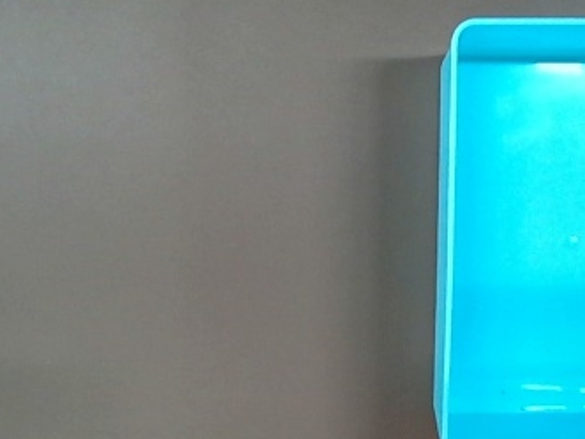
So how far is the point at (492, 408) from the point at (473, 309) (centimetres)? No need to be exact. 9
Determine the distance from the point at (221, 106) to the point at (291, 212). Use centimetres. No need to be exact. 10
distance camera the point at (291, 212)
Use centimetres. No need to be exact. 56
From this vantage point, how far off is the point at (473, 309) (centimetres)? No need to be exact. 56
What's the z-distance of the point at (221, 106) from the camera (centimetres)? No need to be exact. 55
What's the camera's distance to the point at (430, 53) (centimetres)? No need to be exact. 54
Estimate how far the point at (94, 376) lies from the point at (59, 235) in the physical scene. Use centimetres. No need to be exact. 12
Please verify whether the lens is less than 90 centimeters from the point at (492, 408). Write 1 for yes and 0 for no. 1
